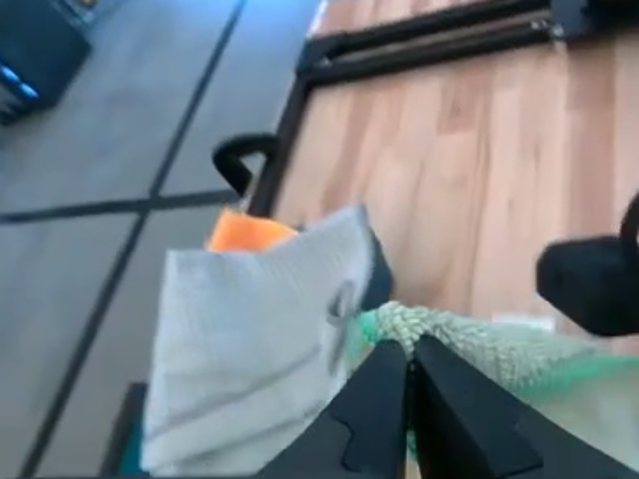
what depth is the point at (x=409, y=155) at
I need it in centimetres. 60 cm
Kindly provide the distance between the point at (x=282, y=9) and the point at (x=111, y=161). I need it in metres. 1.05 m
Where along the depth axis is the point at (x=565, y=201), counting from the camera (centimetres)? 48 cm
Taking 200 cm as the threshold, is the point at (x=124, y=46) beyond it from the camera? yes
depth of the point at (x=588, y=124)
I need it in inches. 20 in
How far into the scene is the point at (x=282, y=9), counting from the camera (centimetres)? 271 cm
